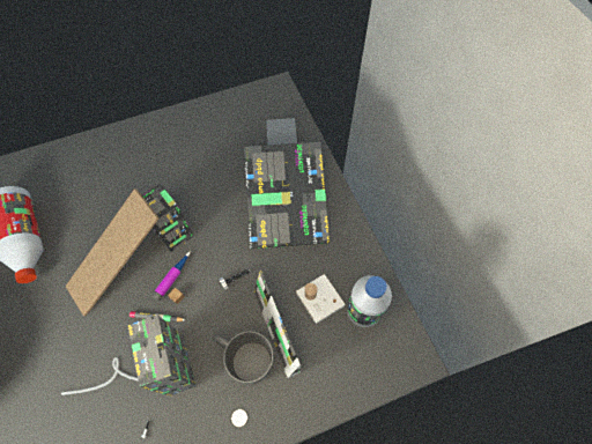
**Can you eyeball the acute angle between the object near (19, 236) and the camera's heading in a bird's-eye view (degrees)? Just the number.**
25

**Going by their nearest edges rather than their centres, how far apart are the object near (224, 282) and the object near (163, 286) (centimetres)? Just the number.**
7.2

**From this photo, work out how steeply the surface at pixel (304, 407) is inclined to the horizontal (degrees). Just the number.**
0

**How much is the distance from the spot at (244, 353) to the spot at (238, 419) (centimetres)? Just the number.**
9.9

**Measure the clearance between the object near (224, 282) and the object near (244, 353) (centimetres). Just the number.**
8.3

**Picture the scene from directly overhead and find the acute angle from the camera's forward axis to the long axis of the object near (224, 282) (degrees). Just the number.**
61

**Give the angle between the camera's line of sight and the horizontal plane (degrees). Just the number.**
63

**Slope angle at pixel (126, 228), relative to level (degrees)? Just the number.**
34

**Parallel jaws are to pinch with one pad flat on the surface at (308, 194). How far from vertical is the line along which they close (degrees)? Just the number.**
17

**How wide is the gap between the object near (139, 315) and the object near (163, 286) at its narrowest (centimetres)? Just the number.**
2.2

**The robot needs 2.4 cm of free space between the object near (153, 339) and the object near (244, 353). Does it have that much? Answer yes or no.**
yes

